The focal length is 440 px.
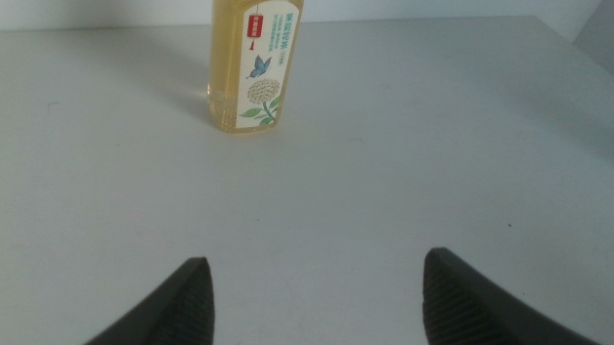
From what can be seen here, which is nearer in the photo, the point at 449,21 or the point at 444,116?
the point at 444,116

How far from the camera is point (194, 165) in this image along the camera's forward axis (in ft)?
1.220

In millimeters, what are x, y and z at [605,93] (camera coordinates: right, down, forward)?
(419, -111, 622)

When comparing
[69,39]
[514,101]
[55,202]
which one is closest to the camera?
[55,202]

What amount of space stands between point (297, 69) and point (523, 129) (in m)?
0.271

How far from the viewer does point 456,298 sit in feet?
0.317

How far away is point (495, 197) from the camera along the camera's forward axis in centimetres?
42.6

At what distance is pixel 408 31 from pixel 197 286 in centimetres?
60.0

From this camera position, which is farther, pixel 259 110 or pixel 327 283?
pixel 259 110

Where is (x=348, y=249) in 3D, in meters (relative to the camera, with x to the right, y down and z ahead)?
(0.033, 0.061, 0.346)

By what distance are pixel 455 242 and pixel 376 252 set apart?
7.4cm

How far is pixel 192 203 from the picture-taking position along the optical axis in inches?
13.53

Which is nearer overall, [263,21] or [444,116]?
[263,21]

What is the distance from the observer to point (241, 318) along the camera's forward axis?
11.37 inches

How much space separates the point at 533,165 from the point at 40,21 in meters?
0.534

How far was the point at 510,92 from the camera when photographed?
1.872 feet

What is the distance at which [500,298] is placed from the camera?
8.9 cm

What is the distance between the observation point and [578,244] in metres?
0.402

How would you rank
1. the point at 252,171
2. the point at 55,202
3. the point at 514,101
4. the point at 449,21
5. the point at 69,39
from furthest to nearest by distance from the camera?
the point at 449,21
the point at 514,101
the point at 69,39
the point at 252,171
the point at 55,202

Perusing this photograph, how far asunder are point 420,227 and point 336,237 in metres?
0.080

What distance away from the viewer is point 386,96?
20.17 inches

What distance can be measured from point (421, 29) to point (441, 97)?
164 mm

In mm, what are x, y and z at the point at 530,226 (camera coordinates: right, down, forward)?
(205, 49, 407)
